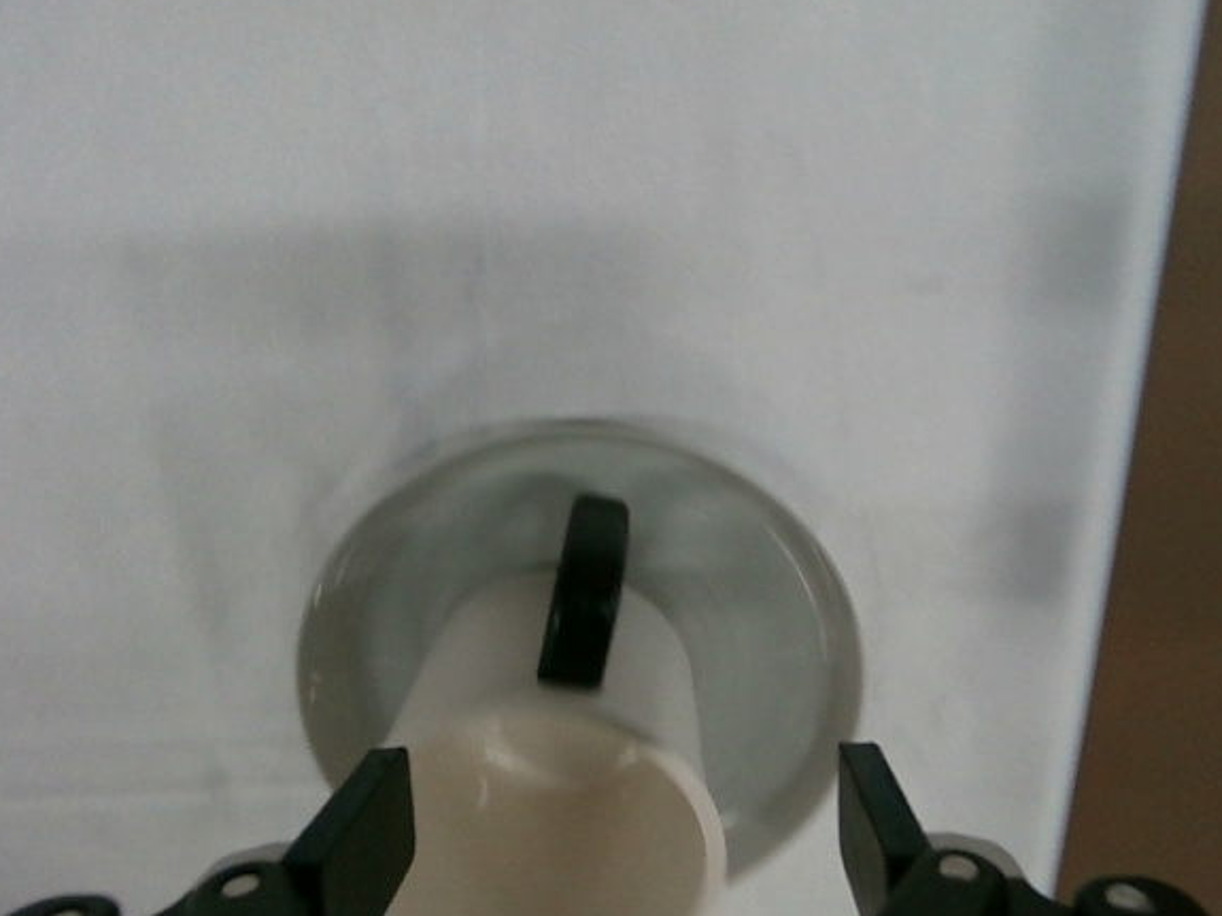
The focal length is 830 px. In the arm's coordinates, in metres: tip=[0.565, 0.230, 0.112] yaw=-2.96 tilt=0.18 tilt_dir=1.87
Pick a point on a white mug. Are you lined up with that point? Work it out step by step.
White mug: at (568, 821)
Where the gripper would land: (634, 553)
Error right in the picture ≈ -0.023 m
Error up in the picture ≈ -0.073 m
Picture right, in the arm's axes = (cos(yaw), sin(yaw)) = (cos(-2.96), sin(-2.96)) = (-0.984, -0.181)
Picture up, in the arm's axes = (-sin(yaw), cos(yaw)) = (0.181, -0.984)
Move = error right × picture right + error up × picture up = -0.023 × (-0.984, -0.181) + (-0.073) × (0.181, -0.984) = (0.009, 0.076) m
Goal = tip + move = (0.565, 0.230) + (0.009, 0.076) = (0.574, 0.306) m
Length of the move = √(0.009² + 0.076²) = 0.077 m
Lined up (within 0.02 m)? 0.077 ≥ 0.02, so no
